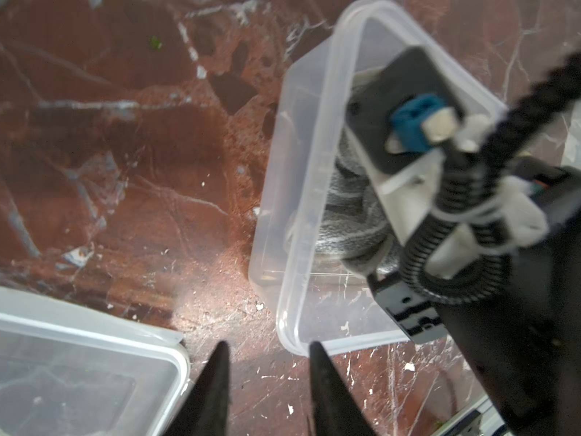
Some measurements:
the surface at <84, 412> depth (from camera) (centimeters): 13.9
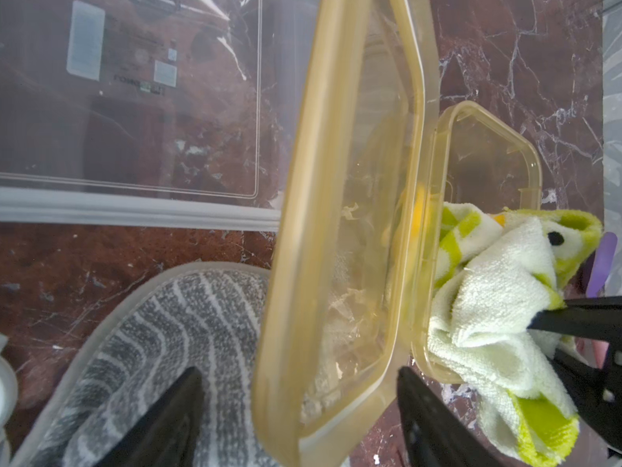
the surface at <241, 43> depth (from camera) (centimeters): 16.7
